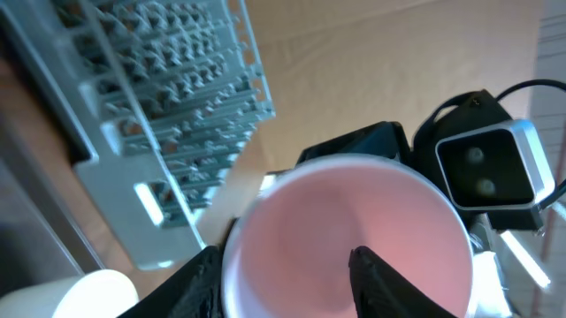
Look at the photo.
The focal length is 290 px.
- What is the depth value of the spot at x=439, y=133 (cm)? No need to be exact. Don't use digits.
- Seventeen centimetres.
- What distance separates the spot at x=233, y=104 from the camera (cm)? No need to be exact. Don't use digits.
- Sixty-three centimetres.
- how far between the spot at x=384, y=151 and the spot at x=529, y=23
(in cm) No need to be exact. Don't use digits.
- Eighty-seven centimetres.
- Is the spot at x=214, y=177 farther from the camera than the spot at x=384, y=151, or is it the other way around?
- The spot at x=214, y=177.
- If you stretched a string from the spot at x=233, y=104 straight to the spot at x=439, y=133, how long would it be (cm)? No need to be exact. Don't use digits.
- Fifty-two centimetres.
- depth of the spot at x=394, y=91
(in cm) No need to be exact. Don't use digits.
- Eighty-five centimetres.
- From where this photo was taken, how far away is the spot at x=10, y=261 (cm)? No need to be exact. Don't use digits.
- Twenty-three centimetres.
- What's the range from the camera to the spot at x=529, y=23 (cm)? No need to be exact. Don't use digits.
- Seventy-three centimetres.
